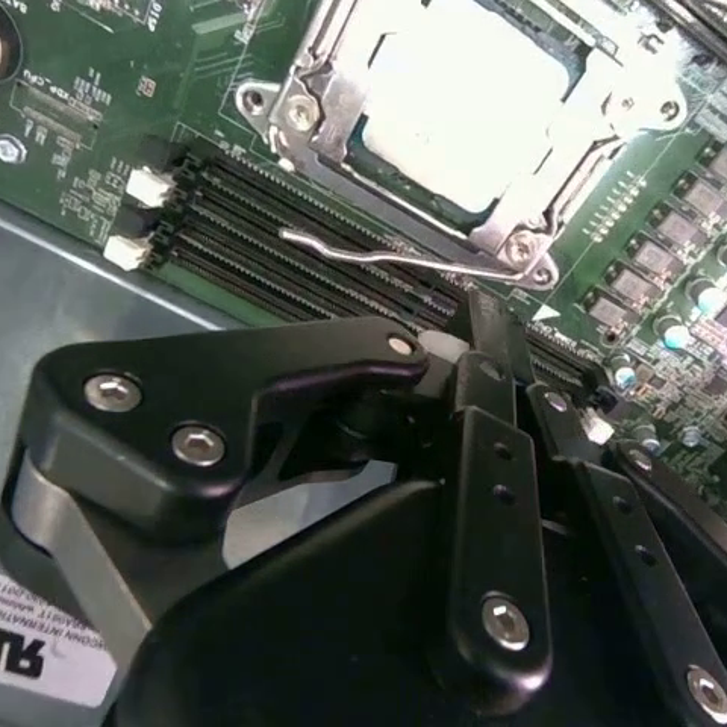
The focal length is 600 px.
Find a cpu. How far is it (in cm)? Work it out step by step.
Position in the image: (468, 99)
Edge pixels: (378, 54), (543, 148)
Span in the image = sqrt((543 - 378)**2 + (148 - 54)**2) = 190 px
Physical span ~ 4.8 cm
Depth = focal length * physical span / span in the image = 600 * 4.8 / 190 = 15.2 cm
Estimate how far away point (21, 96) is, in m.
0.158
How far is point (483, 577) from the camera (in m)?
0.067
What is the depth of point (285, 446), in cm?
9.7
